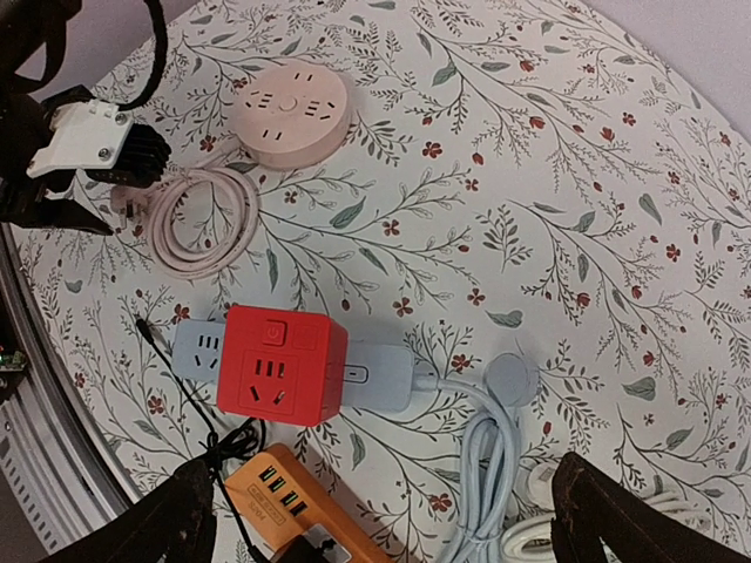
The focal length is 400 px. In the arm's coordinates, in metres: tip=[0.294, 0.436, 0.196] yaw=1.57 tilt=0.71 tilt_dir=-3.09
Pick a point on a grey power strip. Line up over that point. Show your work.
Grey power strip: pixel (379, 370)
Spot straight below the gripper: (395, 424)
Gap right in the image ≈ -0.009 m
Gap up in the image ≈ 0.039 m
Image right, in the arm's axes = (cos(yaw), sin(yaw)) = (cos(1.57), sin(1.57)) = (0.001, 1.000)
Image up, in the arm's axes = (-sin(yaw), cos(yaw)) = (-1.000, 0.001)
Move = gap right * image right + gap up * image up = -0.009 * (0.001, 1.000) + 0.039 * (-1.000, 0.001) = (-0.039, -0.009) m
New position = tip + move = (0.294, 0.436) + (-0.039, -0.009) = (0.255, 0.427) m
Distance to move = sqrt((-0.039)^2 + (-0.009)^2) = 0.040 m
Lined up to begin with (within 0.02 m)? 0.040 >= 0.02, so no
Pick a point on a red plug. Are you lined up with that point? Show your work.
Red plug: pixel (283, 358)
Spot straight below the gripper: (395, 424)
Gap right in the image ≈ -0.055 m
Gap up in the image ≈ 0.042 m
Image right, in the arm's axes = (cos(yaw), sin(yaw)) = (cos(1.57), sin(1.57)) = (0.001, 1.000)
Image up, in the arm's axes = (-sin(yaw), cos(yaw)) = (-1.000, 0.001)
Move = gap right * image right + gap up * image up = -0.055 * (0.001, 1.000) + 0.042 * (-1.000, 0.001) = (-0.042, -0.055) m
New position = tip + move = (0.294, 0.436) + (-0.042, -0.055) = (0.252, 0.381) m
Distance to move = sqrt((-0.042)^2 + (-0.055)^2) = 0.069 m
Lined up (within 0.02 m)? 0.069 >= 0.02, so no
